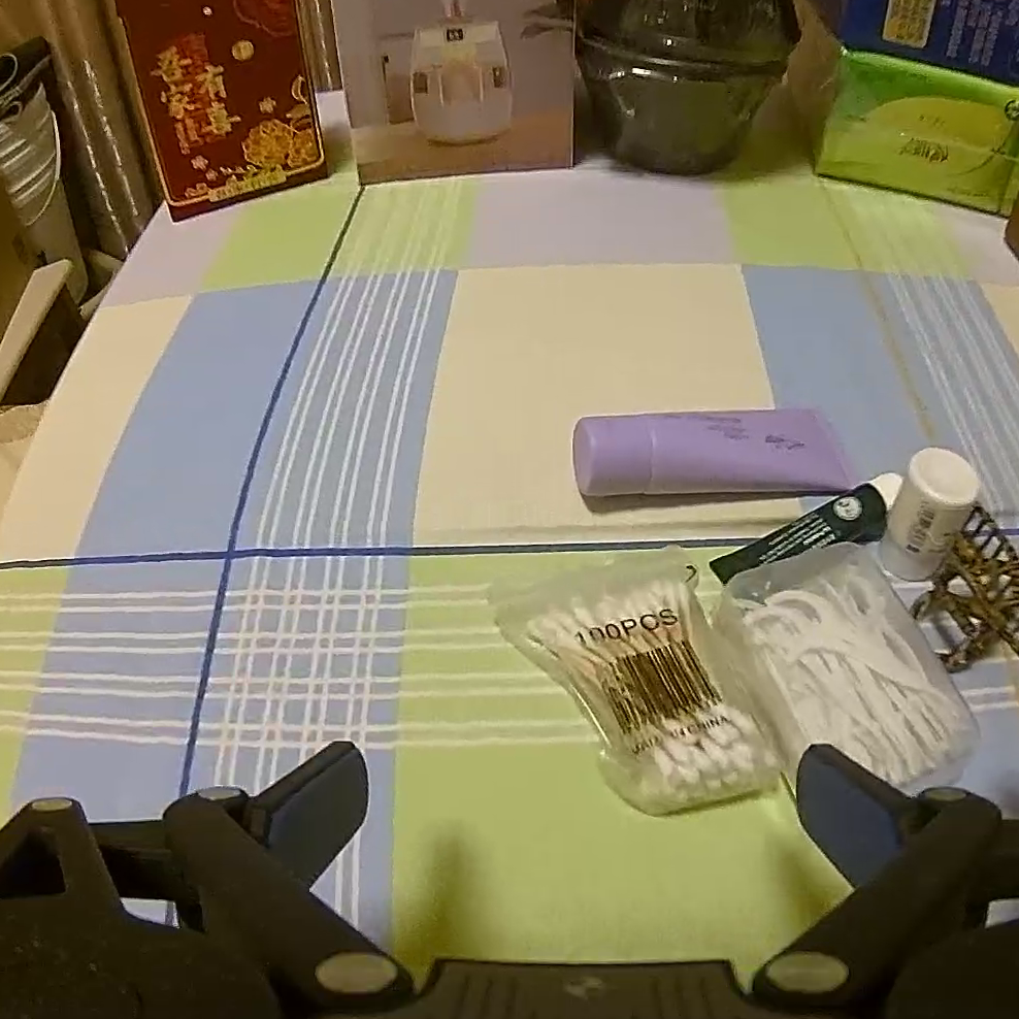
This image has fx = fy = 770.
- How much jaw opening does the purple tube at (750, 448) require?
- Roughly 0.031 m
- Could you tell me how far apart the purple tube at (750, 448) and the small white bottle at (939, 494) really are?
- Roughly 0.072 m
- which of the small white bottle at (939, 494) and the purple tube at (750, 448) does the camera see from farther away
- The purple tube
